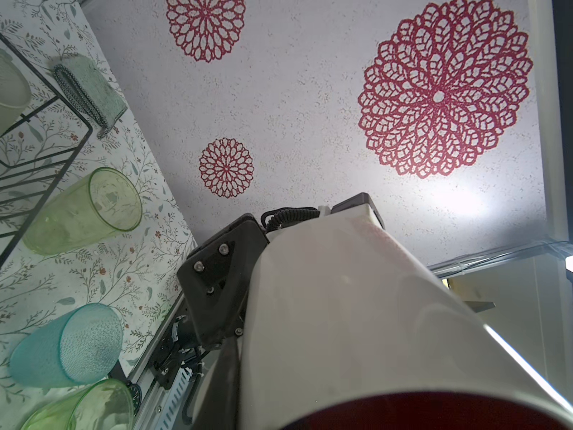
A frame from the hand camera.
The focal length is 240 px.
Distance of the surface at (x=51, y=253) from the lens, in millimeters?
290mm.
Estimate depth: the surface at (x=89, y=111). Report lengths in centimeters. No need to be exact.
44cm.
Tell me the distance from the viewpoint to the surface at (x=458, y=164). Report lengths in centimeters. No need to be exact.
71cm.
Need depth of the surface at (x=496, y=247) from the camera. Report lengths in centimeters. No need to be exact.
79cm.
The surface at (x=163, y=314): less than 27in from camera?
Yes.
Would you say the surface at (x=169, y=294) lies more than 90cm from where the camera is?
No.
